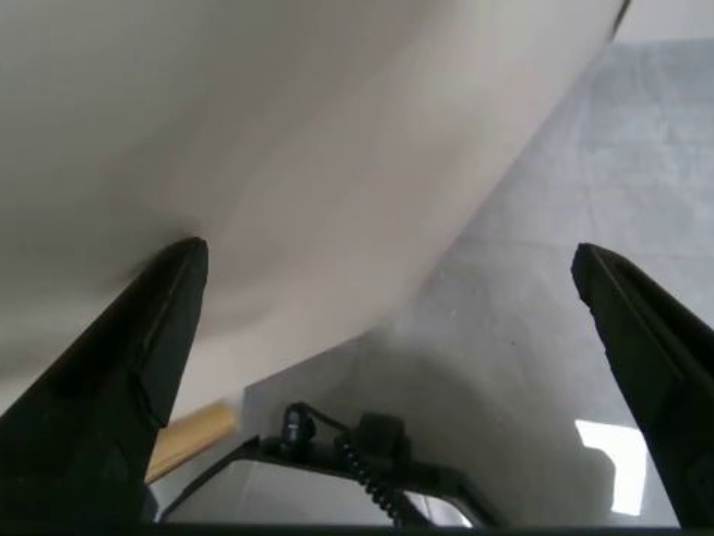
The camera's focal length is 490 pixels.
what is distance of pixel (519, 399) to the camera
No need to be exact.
0.63 metres

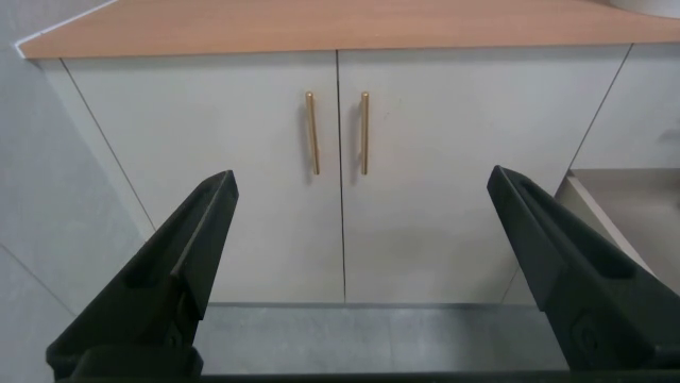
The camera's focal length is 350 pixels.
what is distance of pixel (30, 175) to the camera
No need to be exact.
0.47 metres

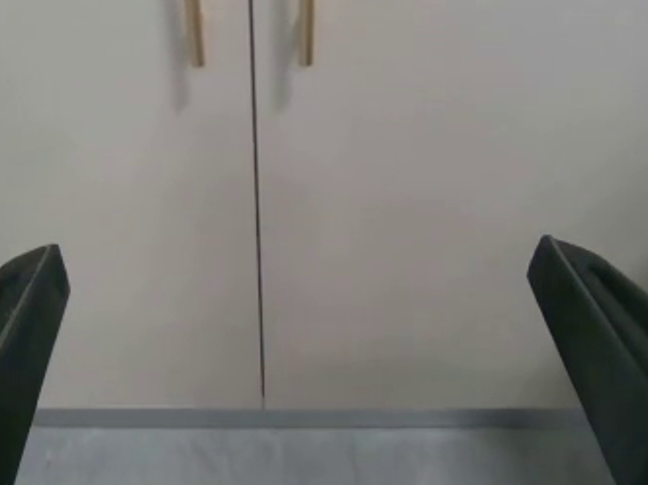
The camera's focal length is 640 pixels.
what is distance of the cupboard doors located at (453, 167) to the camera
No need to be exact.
0.55 metres

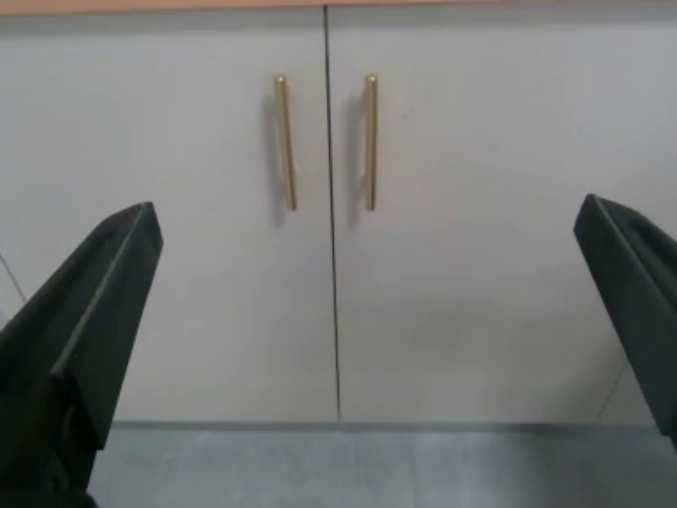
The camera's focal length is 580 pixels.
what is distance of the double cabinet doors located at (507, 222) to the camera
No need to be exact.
0.60 metres

